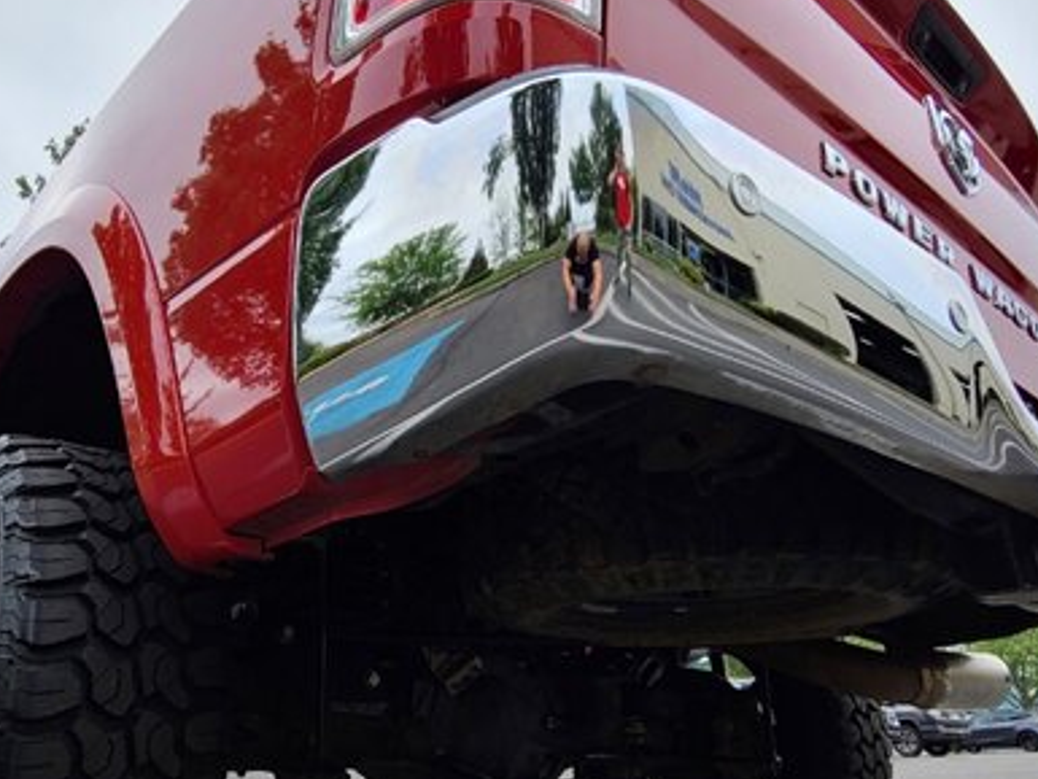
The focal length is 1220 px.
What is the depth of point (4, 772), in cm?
147.3
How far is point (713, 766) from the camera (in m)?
2.510
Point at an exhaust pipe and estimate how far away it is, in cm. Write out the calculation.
Pixel: (888, 672)
Endpoints: (740, 653), (1009, 686)
Span in the image = √((1009 − 740)² + (686 − 653)²) = 271 px
Actual span ≈ 52.6 cm
Distance from the camera = focal length × actual span ÷ span in the image = 1220 × 52.6 ÷ 271 = 236.8 cm
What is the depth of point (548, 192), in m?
1.149
